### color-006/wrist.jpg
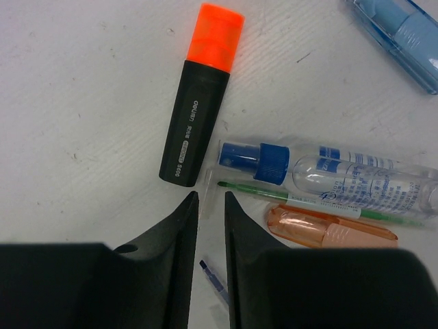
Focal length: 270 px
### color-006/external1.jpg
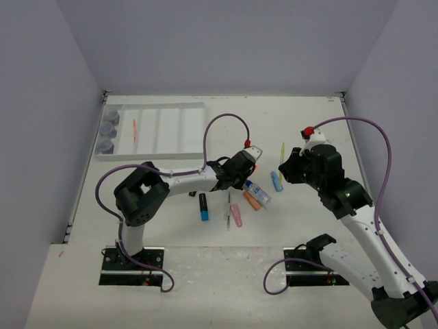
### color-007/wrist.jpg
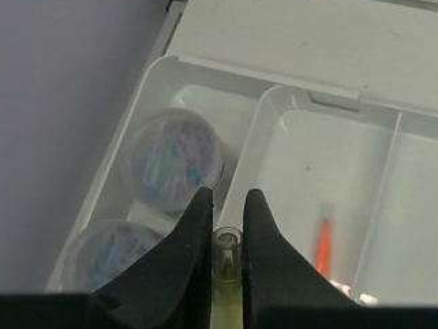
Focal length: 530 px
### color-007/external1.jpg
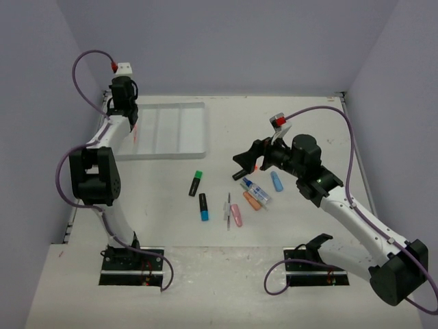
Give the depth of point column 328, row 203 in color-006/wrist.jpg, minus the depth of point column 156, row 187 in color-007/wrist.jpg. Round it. -14 centimetres.
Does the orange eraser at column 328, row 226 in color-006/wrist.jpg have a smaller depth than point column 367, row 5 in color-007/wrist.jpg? Yes.
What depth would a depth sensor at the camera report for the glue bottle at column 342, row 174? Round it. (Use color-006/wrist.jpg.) 15 centimetres.
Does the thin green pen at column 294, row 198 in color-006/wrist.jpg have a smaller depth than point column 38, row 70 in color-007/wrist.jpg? Yes.
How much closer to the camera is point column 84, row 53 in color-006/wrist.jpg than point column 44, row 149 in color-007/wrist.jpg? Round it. 21 centimetres.
